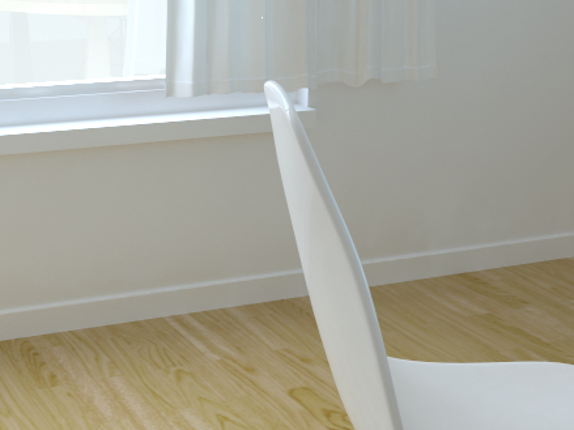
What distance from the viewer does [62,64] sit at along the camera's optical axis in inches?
115

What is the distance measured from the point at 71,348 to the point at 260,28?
94 cm

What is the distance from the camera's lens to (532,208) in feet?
12.0

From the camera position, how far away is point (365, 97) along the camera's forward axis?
10.7 ft

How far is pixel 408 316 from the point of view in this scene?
10.5ft

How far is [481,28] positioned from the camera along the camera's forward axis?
11.1 feet

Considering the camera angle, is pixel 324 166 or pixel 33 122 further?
pixel 324 166

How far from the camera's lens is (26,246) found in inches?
114

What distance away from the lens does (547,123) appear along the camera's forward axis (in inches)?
141

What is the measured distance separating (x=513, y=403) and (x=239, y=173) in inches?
64.5

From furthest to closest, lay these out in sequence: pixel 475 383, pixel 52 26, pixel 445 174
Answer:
1. pixel 445 174
2. pixel 52 26
3. pixel 475 383

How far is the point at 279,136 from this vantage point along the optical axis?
1.32m

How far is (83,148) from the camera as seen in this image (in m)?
2.90

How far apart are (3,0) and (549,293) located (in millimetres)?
1742

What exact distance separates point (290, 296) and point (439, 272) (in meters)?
0.50

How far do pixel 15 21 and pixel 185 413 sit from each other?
3.48 feet

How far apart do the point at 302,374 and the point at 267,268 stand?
0.52 metres

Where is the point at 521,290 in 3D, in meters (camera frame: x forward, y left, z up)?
(3.43, -0.67, -0.22)

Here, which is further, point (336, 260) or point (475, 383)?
point (475, 383)

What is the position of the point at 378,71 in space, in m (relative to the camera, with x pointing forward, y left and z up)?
(3.11, -0.24, 0.38)

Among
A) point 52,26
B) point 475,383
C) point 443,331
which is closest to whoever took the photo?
point 475,383

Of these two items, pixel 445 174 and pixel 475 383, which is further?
pixel 445 174

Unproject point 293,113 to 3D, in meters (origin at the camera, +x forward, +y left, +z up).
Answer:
(1.23, -0.01, 0.11)
